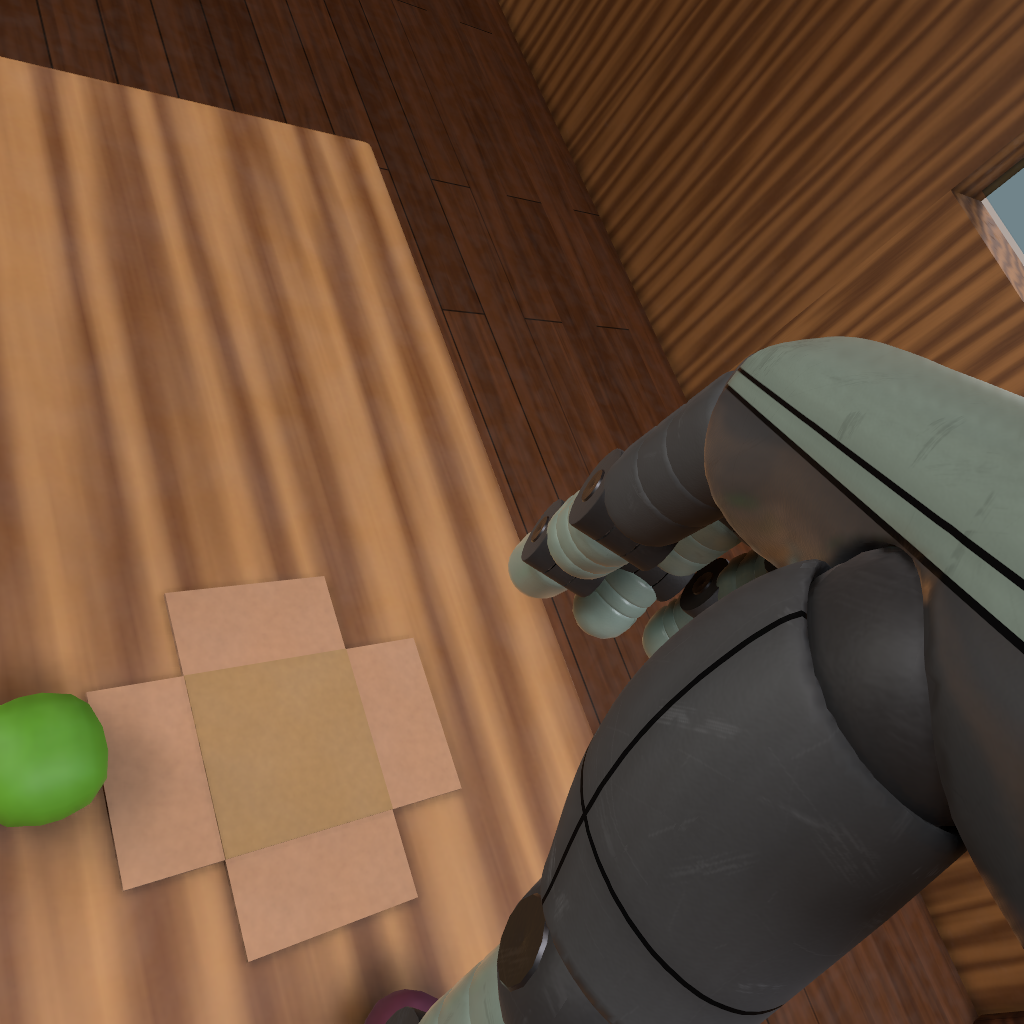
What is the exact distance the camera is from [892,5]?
6.800ft

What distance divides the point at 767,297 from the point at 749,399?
2382mm

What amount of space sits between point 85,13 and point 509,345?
46.71 inches

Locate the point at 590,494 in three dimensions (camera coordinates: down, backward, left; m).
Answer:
(-0.004, -0.198, -0.017)

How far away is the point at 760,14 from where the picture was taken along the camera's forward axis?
2.340 m

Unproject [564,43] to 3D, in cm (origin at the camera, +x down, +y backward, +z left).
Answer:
(-149.3, -289.9, -16.7)

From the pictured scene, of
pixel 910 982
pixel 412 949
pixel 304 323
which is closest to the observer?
pixel 412 949

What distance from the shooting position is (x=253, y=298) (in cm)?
66.3

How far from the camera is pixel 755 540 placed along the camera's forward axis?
13.2 cm

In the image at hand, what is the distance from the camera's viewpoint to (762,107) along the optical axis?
7.710 ft

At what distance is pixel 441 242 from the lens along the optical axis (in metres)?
2.315

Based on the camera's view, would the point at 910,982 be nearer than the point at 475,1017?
No

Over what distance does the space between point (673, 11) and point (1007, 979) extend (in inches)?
101.28

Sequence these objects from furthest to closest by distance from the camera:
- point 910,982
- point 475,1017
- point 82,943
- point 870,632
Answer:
point 910,982 → point 82,943 → point 475,1017 → point 870,632

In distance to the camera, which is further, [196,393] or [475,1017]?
[196,393]

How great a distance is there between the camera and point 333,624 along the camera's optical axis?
22.30 inches

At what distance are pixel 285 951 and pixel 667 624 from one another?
1.087 ft

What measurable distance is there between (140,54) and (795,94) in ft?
5.117

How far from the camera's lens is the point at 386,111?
245.8 cm

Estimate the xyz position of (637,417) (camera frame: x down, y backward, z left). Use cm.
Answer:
(-25.1, -242.0, -33.4)

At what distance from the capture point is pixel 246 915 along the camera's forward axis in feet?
1.506

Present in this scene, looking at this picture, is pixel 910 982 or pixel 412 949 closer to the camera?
pixel 412 949

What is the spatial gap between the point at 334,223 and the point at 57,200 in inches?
8.43
